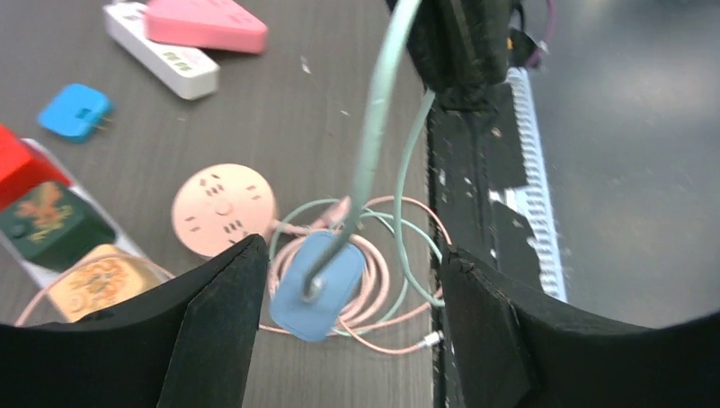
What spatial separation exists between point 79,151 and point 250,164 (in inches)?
7.76

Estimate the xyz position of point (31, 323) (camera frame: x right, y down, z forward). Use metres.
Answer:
(-0.314, 0.114, 0.368)

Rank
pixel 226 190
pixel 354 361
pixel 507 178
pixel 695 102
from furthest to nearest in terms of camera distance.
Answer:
1. pixel 695 102
2. pixel 507 178
3. pixel 226 190
4. pixel 354 361

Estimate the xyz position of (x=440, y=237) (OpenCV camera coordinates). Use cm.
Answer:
(8.5, 3.6, 41.2)

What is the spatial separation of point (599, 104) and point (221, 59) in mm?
483

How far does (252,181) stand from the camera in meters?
0.401

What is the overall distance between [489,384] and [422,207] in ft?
1.119

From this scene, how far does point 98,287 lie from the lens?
29.8cm

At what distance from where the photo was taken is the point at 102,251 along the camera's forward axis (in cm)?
30.9

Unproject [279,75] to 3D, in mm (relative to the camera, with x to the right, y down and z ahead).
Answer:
(-102, -162, 489)

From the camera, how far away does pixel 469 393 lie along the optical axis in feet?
0.340

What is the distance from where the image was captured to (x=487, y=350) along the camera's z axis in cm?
8.9

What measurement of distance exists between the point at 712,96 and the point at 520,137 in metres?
0.272

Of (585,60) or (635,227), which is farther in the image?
(585,60)

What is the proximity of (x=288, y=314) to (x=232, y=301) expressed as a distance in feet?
0.166

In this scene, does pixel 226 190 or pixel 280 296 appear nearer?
pixel 280 296

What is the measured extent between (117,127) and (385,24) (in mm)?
363

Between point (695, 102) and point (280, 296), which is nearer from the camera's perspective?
point (280, 296)

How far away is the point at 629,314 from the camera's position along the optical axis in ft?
1.269

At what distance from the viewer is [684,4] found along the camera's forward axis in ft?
1.829

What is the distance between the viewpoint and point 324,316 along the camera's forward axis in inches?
5.93

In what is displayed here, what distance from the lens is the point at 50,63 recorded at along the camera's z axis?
487 millimetres

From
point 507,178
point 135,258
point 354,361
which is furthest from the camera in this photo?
point 507,178
